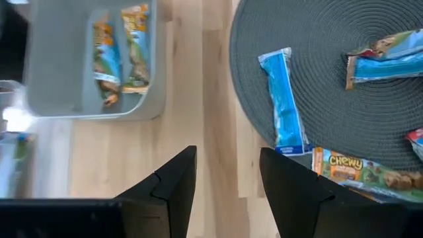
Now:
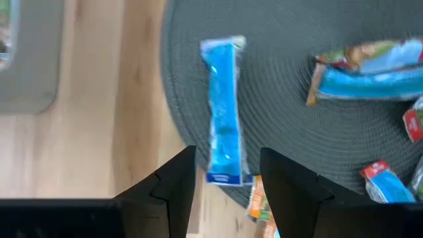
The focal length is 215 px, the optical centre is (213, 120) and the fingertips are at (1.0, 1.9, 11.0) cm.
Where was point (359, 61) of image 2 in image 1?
[382, 48]
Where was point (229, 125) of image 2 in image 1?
[289, 108]
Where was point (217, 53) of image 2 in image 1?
[272, 60]
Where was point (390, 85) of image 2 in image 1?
[415, 62]
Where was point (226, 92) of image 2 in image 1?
[283, 85]
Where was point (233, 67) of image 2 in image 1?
[285, 68]
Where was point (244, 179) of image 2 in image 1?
[305, 149]
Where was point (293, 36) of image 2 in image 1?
[326, 41]
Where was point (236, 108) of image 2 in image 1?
[292, 96]
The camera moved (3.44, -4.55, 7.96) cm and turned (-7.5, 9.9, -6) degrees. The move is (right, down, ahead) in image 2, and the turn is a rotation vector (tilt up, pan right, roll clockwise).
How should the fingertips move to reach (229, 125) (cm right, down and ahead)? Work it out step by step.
In image 1: (289, 108)
Lens distortion: small
With the camera's turn undone = (289, 108) rotated by (7.5, -9.9, 6) degrees = (252, 86)
Shift in y = 86 - 125 = -39 px
Pixels from centre = 86 - 120 = -34 px
Depth = (focal length * move down - pixels from centre * move ahead) / shift = (215 * (-4.55) - (-34) * 7.96) / (-39) = (-978.25 - (-270.64)) / (-39) = -707.61 / (-39) = 18.1 cm
Right of the camera = (x - centre x) * depth / focal length = (229 - 213) * 18.1 / 215 = 1.3 cm
Down from the camera = (y - centre y) * depth / focal length = (125 - 120) * 18.1 / 215 = 0.4 cm
From the fingertips = (right, down, depth) - fingertips = (1.3, 0.4, 18.1) - (1.0, 1.9, 11.0) = (0.3, -1.5, 7.1) cm
Between the fingers? no
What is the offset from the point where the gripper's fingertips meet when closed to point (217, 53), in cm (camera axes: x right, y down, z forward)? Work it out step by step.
In image 1: (272, 60)
Lens distortion: small
With the camera's turn undone = (272, 60) rotated by (7.5, -9.9, 6) degrees = (243, 36)
Shift in x = 243 - 217 = 26 px
Pixels from centre = 243 - 213 = 30 px
Depth = (focal length * move right - pixels from centre * move ahead) / shift = (215 * 3.44 - 30 * 7.96) / 26 = (739.6 - 238.8) / 26 = 500.8 / 26 = 19.3 cm
Right of the camera = (x - centre x) * depth / focal length = (217 - 213) * 19.3 / 215 = 0.4 cm
Down from the camera = (y - centre y) * depth / focal length = (53 - 120) * 19.3 / 215 = -6.0 cm
From the fingertips = (right, down, depth) - fingertips = (0.4, -6.0, 19.3) - (1.0, 1.9, 11.0) = (-0.6, -7.9, 8.3) cm
Between the fingers? no
